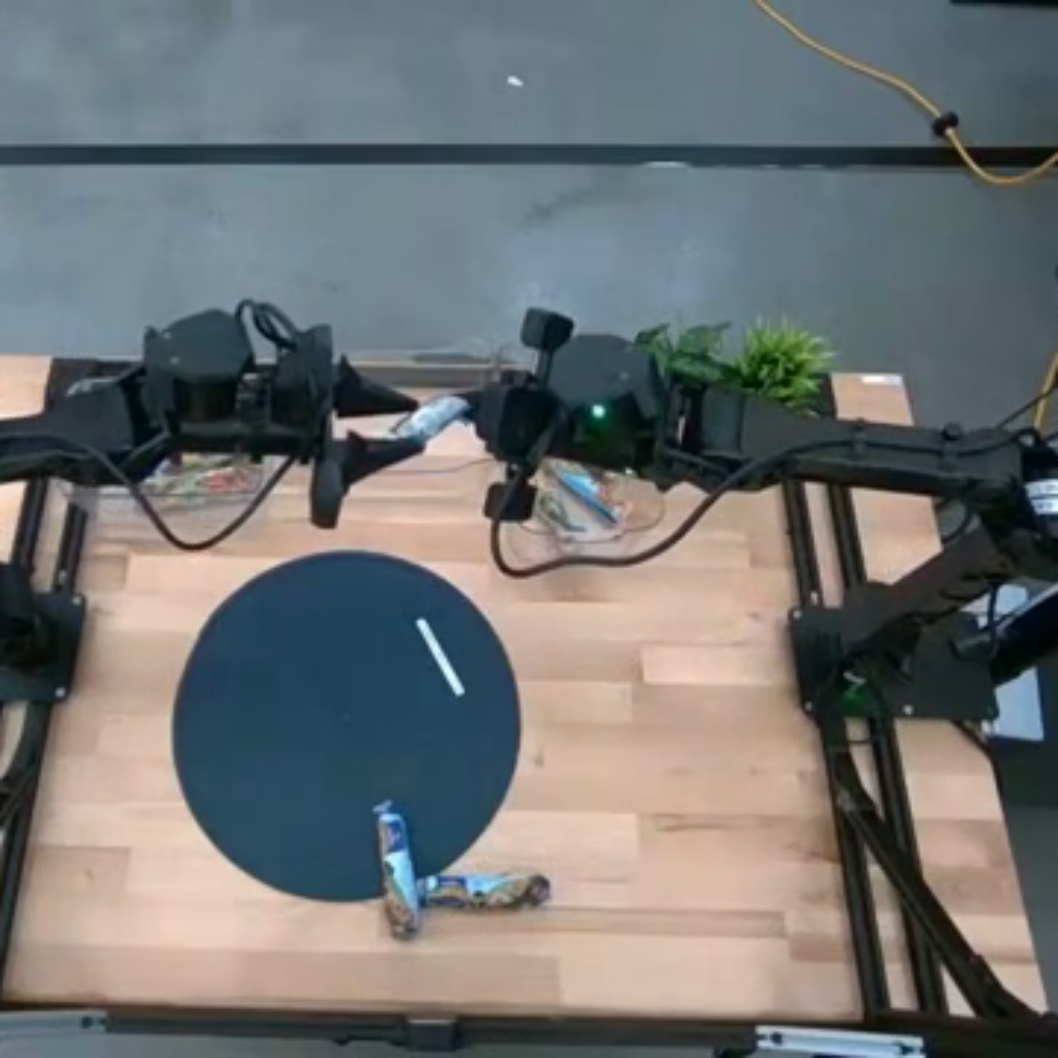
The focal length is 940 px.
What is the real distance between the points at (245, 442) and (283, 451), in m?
0.03
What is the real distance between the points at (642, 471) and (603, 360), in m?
0.10
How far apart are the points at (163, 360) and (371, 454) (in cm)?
18.5
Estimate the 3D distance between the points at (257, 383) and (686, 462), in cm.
34.7
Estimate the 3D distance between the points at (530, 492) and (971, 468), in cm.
33.1
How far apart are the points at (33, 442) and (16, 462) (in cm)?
2.1
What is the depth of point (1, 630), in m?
0.91
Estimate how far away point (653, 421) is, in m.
0.70
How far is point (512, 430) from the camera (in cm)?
73.6
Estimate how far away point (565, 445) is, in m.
0.76
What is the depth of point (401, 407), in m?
0.82
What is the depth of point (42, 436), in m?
0.72
